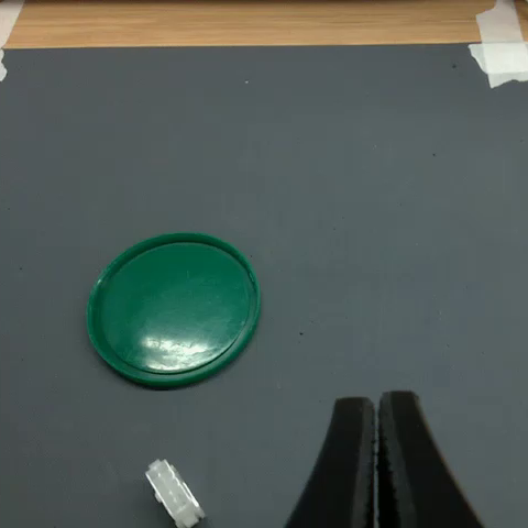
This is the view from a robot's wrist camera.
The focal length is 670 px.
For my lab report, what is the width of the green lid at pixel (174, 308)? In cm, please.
8.6 centimeters
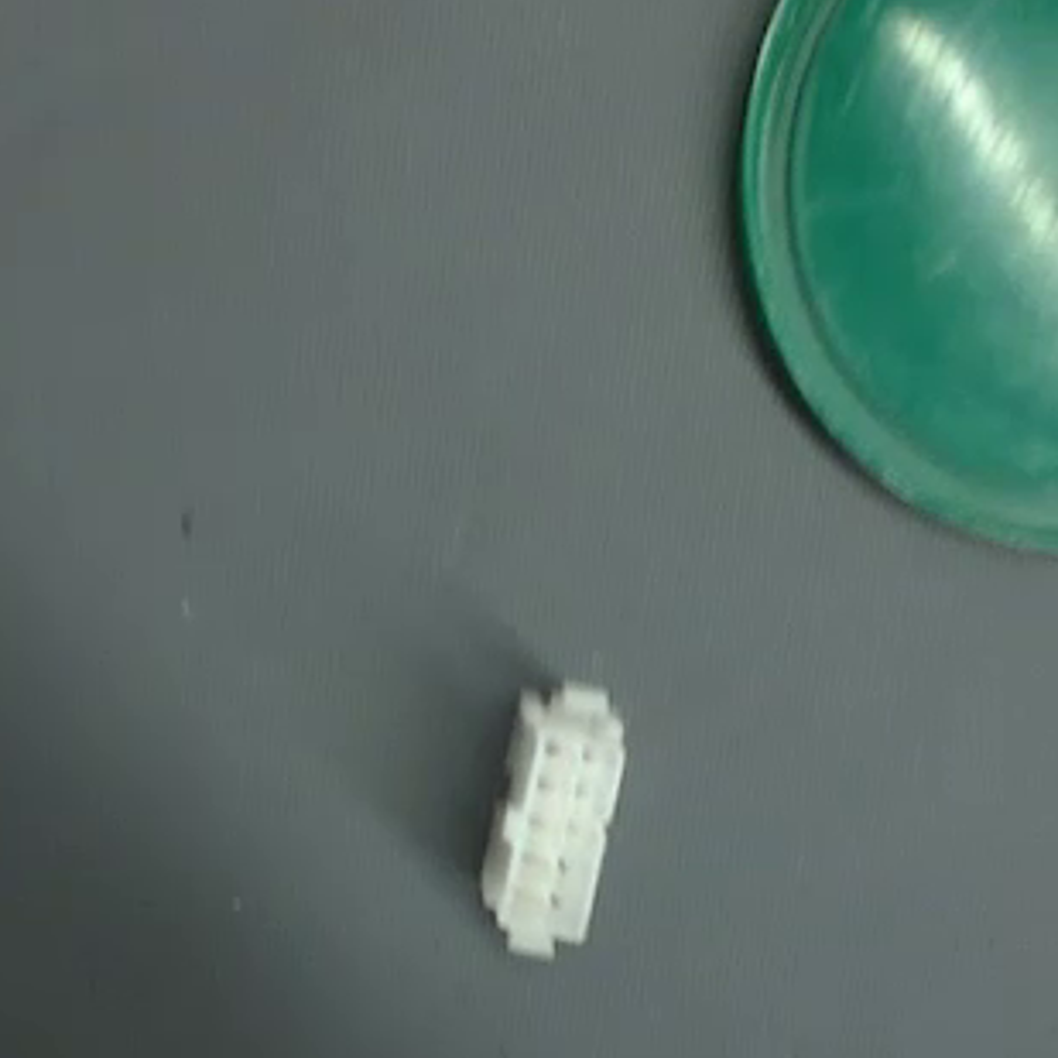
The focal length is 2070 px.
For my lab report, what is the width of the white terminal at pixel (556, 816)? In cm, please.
1.3 centimeters
